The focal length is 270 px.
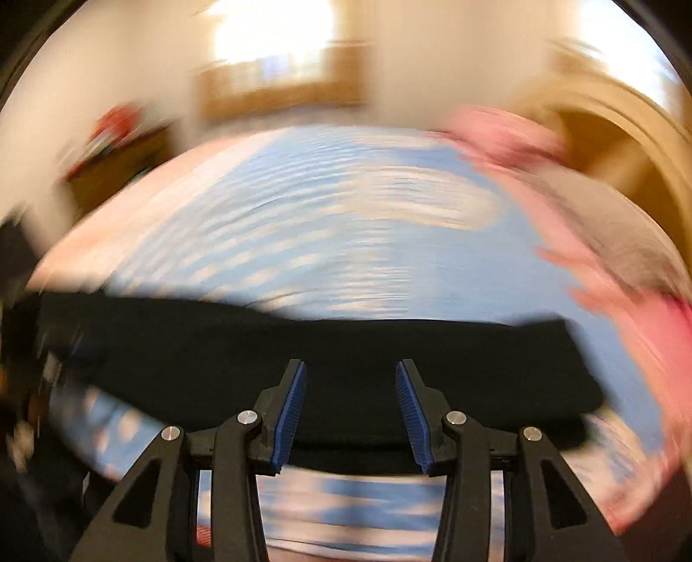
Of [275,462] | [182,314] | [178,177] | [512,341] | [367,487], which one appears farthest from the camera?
[178,177]

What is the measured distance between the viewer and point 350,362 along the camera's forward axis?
0.220 metres

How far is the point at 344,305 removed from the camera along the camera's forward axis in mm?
279

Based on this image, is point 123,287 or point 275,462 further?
point 123,287

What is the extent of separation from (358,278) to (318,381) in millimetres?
141

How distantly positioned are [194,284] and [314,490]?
0.955 ft

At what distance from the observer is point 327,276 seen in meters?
0.316

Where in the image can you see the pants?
(303,353)

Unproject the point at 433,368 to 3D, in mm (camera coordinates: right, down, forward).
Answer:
(69, 58, 204)

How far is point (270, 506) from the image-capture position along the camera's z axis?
13.9 cm

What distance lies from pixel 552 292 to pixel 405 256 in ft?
0.673

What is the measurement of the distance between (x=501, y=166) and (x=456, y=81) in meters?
1.588

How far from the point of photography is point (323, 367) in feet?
0.717

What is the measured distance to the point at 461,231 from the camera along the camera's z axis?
1.325ft

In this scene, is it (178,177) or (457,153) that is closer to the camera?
(178,177)

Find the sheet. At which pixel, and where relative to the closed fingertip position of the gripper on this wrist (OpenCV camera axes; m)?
(323, 237), offset (-0.039, -0.124, 0.255)

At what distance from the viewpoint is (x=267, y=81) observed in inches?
62.77

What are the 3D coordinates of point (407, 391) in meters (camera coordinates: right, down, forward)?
(0.022, 0.036, 0.096)

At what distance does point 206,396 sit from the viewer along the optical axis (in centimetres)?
20.1
